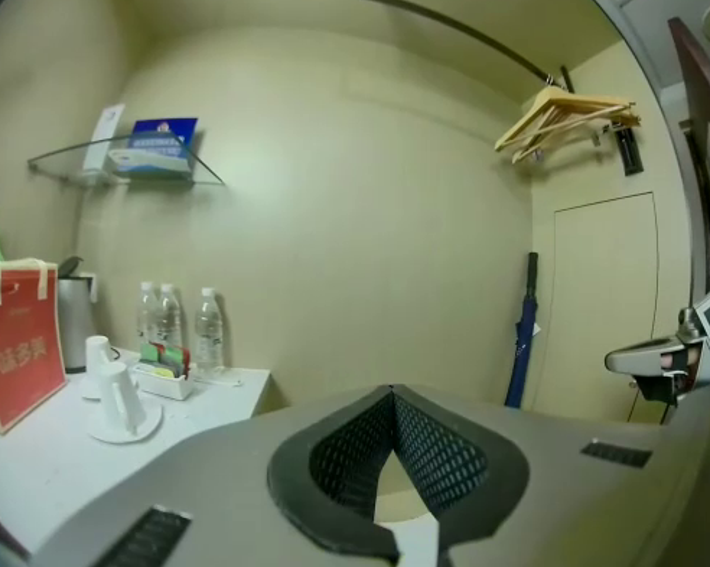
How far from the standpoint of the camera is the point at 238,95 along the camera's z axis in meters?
0.511

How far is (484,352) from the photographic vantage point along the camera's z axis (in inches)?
26.40

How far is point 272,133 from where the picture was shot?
53.7 cm

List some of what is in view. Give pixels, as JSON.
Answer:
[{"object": "rail", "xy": [459, 25]}]

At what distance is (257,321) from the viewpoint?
560 millimetres

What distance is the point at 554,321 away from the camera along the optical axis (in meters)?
0.582

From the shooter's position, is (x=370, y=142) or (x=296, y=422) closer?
(x=296, y=422)

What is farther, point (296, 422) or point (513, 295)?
point (513, 295)

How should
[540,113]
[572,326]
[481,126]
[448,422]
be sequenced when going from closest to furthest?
[448,422]
[540,113]
[572,326]
[481,126]

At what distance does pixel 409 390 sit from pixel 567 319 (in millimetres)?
824

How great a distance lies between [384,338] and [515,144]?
2.673 ft

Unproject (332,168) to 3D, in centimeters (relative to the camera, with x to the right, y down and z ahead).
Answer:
(-6.9, -32.0, 56.7)

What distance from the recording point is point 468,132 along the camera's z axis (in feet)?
2.049

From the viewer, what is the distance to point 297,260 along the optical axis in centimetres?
56.8

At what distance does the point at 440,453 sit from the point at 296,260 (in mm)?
548

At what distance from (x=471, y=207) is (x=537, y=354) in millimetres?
622

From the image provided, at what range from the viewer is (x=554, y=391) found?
0.541m

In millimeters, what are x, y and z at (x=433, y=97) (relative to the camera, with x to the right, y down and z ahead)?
(258, -673, 599)
